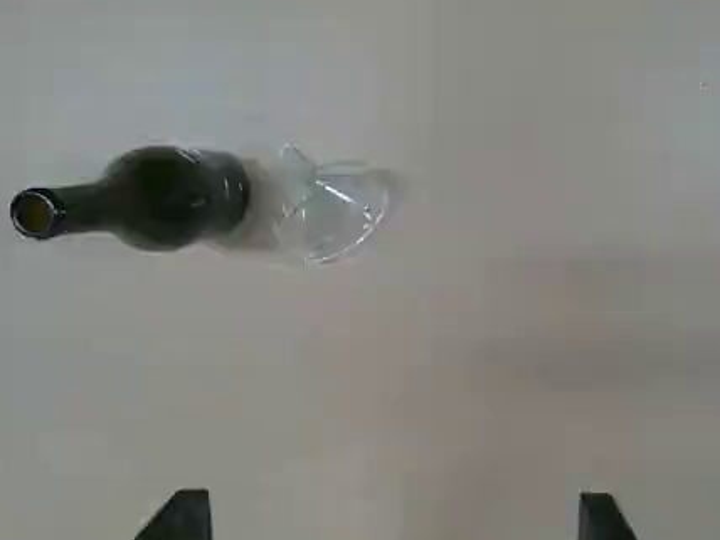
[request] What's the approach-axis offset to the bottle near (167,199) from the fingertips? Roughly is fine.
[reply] Looks like 34 centimeters.
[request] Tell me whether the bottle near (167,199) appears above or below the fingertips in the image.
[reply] The bottle near (167,199) appears above the fingertips in the image.
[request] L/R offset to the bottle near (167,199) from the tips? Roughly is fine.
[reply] It's 20 centimeters to the left.
